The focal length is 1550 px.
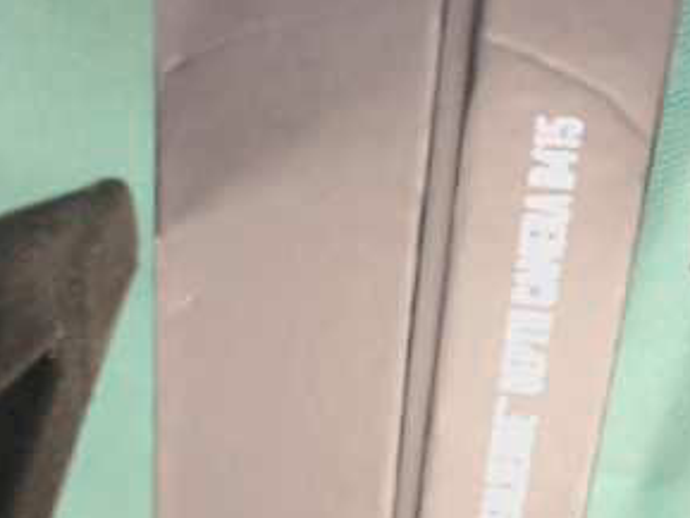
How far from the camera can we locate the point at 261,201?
17.0 centimetres

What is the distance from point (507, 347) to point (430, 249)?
1.5 cm

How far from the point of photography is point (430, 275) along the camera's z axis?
17.5 centimetres

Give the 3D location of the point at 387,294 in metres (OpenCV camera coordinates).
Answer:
(0.005, 0.004, 0.174)

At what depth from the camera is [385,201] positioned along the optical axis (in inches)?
6.61

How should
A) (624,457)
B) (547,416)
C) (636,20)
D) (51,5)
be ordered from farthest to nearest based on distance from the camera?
(624,457) → (51,5) → (547,416) → (636,20)

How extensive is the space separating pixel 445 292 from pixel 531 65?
30mm

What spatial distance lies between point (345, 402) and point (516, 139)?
1.55 inches

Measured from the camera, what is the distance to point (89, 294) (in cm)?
14.8

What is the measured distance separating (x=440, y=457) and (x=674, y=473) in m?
0.122

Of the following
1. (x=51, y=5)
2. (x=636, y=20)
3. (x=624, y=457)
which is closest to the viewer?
(x=636, y=20)

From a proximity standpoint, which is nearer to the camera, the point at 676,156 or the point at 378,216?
the point at 378,216

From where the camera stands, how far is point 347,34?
15.9cm

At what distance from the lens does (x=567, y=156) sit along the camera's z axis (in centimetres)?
16.3

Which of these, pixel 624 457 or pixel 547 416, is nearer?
pixel 547 416

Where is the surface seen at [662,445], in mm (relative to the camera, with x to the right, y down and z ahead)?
(60, 35, 292)

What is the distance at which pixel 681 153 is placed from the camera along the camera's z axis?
10.13 inches

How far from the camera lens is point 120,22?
0.253 meters

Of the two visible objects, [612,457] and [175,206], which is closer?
[175,206]

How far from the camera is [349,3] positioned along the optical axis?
0.157m

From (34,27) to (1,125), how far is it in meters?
0.021

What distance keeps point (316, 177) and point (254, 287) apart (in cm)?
1.6

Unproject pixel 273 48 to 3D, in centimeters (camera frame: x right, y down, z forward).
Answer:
(-0.7, -2.2, 16.1)
